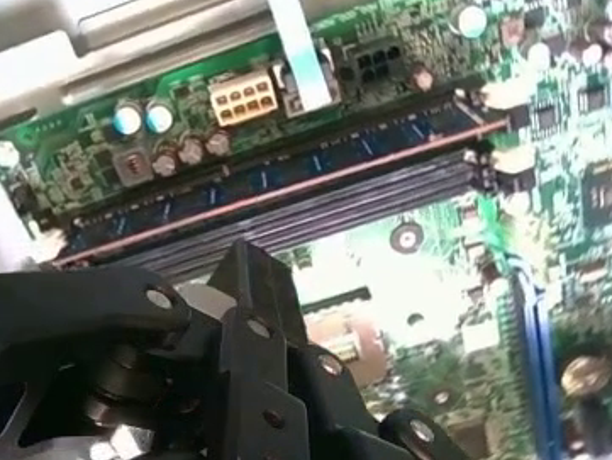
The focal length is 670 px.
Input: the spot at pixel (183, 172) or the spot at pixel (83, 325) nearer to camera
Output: Between the spot at pixel (183, 172) and the spot at pixel (83, 325), the lens is nearest to the spot at pixel (83, 325).
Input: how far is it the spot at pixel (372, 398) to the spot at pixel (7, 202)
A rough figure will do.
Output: Measured in 3D, the distance from the spot at pixel (372, 398) to the spot at pixel (7, 202) is 16 cm.
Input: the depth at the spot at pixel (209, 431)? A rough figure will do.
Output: The spot at pixel (209, 431) appears at a camera distance of 9 cm.
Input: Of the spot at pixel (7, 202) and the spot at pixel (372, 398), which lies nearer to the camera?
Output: Comparing how far the spot at pixel (7, 202) and the spot at pixel (372, 398) are from the camera, the nearer is the spot at pixel (7, 202).
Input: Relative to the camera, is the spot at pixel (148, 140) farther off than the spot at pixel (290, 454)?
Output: Yes.
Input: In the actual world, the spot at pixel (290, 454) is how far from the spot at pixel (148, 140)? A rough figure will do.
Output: From the spot at pixel (290, 454) to the spot at pixel (148, 140) it is 15 cm.
